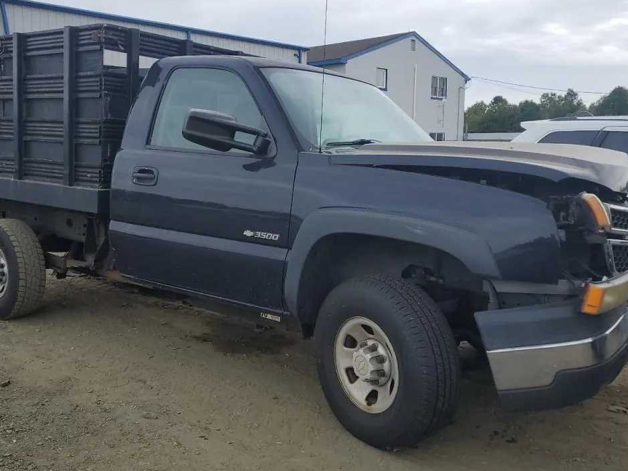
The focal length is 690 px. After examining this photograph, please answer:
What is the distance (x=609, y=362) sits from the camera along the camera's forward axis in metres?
3.18

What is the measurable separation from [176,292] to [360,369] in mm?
1591

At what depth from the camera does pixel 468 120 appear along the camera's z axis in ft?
184

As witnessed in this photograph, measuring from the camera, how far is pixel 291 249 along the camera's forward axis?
3843mm

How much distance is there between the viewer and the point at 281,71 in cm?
435

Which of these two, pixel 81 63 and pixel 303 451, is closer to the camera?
pixel 303 451

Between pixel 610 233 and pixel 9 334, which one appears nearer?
pixel 610 233

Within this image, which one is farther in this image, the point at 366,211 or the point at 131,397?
the point at 131,397

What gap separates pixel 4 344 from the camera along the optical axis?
5.11 m

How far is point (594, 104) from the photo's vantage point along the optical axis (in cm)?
4793

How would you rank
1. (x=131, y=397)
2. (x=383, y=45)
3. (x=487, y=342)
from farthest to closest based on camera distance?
(x=383, y=45) → (x=131, y=397) → (x=487, y=342)

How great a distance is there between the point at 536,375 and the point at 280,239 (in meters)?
1.55

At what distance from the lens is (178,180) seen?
4.36 m

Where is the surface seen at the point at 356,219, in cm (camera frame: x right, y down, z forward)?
(22, -8, 354)

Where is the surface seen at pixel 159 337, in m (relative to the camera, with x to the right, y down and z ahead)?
(-1.22, 0.80, 5.38)

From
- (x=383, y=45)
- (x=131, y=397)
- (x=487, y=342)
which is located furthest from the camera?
(x=383, y=45)

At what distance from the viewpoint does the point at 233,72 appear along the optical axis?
430cm

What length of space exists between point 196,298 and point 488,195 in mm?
2173

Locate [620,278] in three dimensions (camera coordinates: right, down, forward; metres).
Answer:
(1.44, 0.20, 3.28)

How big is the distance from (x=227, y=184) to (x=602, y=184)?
2.06 meters

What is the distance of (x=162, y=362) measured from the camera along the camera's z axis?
189 inches

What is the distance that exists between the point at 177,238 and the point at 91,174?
3.35ft

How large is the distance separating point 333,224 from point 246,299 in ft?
2.80
